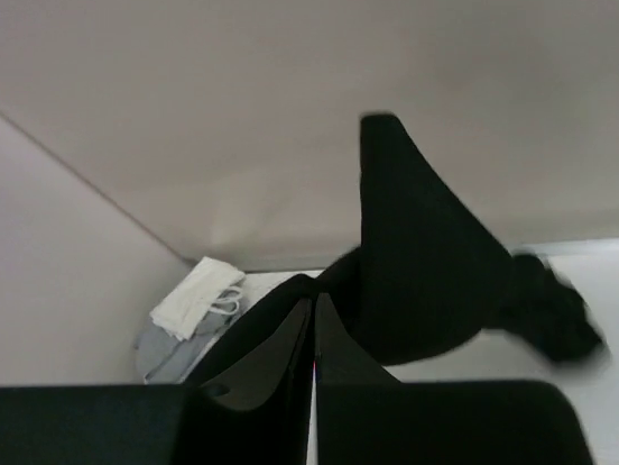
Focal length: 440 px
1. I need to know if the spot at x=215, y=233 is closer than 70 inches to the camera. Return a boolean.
true
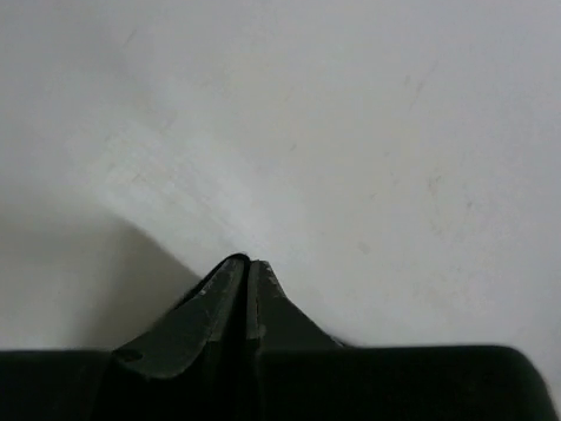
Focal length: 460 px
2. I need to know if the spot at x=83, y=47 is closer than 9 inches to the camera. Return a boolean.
true
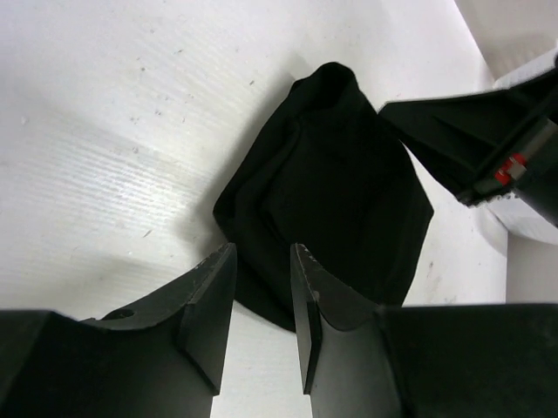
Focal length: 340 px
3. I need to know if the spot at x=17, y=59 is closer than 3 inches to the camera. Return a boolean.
false
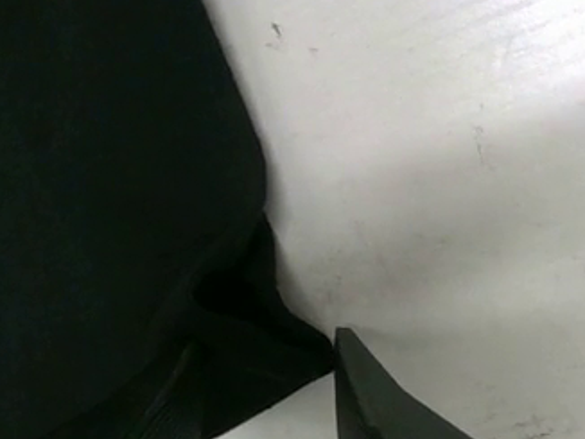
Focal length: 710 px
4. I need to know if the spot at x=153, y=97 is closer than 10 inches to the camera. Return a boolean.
true
